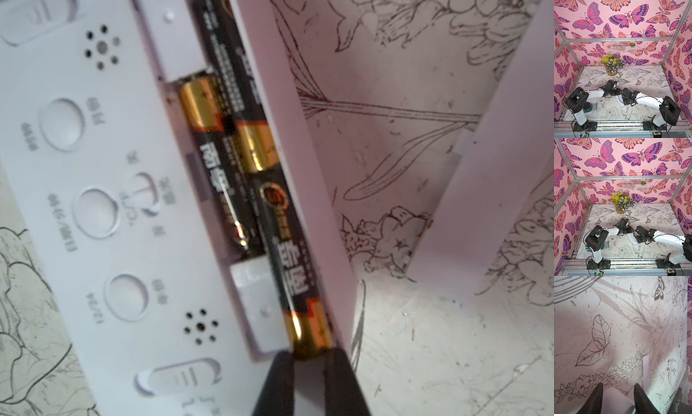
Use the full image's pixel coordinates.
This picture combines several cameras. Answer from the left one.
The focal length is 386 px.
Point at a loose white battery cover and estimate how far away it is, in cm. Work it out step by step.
Location: (516, 150)
Opposite edges: (474, 129), (544, 167)
Size in the image = sqrt((544 - 474)**2 + (167 - 129)**2) = 80 px
Physical size ~ 2.5 cm
Depth = focal length * physical size / size in the image = 386 * 2.5 / 80 = 12.1 cm
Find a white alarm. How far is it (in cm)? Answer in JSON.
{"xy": [53, 185], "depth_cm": 10.1}
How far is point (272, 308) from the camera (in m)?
0.10
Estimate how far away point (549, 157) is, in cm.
12.4
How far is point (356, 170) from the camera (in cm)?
13.6
